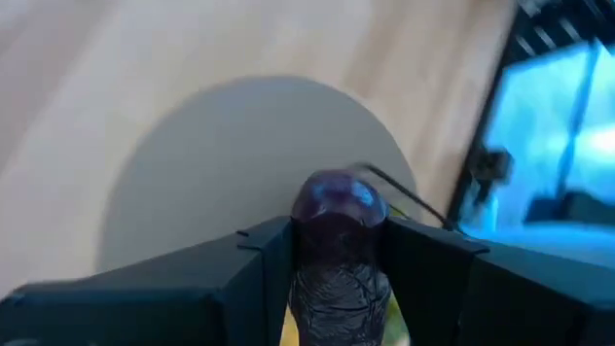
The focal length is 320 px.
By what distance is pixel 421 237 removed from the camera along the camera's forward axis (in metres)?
0.078

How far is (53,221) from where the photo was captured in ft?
0.880

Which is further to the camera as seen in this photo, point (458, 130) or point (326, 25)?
point (458, 130)

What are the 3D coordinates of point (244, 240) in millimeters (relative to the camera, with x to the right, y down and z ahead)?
(-15, 16, 73)

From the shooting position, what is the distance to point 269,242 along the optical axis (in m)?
0.072

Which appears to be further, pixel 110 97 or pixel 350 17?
pixel 350 17

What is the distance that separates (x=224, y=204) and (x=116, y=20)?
0.202 metres

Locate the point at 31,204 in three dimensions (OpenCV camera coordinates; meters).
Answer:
(-0.231, 0.027, 0.263)

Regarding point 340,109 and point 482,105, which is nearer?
point 340,109

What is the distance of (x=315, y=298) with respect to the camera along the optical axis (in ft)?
0.333

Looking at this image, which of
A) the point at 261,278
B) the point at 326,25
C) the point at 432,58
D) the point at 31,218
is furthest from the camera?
the point at 432,58

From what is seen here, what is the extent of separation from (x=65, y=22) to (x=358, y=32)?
31.6 centimetres

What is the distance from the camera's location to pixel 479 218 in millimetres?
462

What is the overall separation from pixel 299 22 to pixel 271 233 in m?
0.355

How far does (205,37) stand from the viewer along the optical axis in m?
0.330

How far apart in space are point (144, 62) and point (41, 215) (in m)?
0.163

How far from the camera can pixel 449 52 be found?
0.485 m

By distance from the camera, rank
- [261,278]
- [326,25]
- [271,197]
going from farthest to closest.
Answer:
[326,25] → [271,197] → [261,278]

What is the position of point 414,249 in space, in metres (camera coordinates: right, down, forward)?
(0.027, 0.019, 0.079)

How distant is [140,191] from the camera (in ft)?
0.974

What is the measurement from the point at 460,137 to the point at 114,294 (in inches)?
20.78

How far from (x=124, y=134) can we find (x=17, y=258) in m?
0.131

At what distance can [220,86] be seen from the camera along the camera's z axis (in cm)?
33.4
